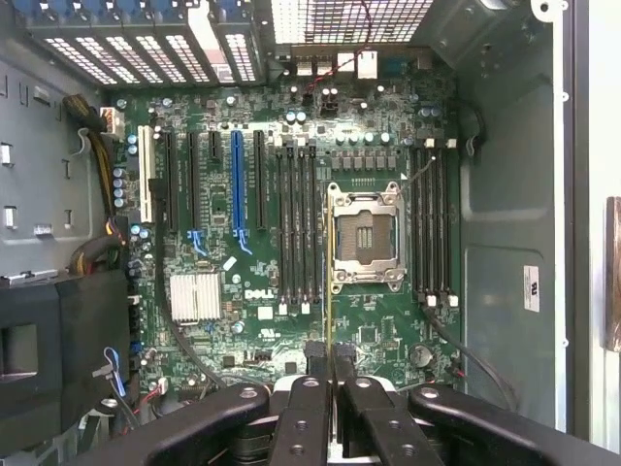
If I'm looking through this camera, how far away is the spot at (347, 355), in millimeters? 144mm
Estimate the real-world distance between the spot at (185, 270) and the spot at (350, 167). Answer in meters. 0.181m
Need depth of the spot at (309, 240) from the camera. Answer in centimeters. 35.7cm
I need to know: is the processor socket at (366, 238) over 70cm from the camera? no
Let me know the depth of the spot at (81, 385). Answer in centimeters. 26.2cm
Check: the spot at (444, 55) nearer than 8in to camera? no
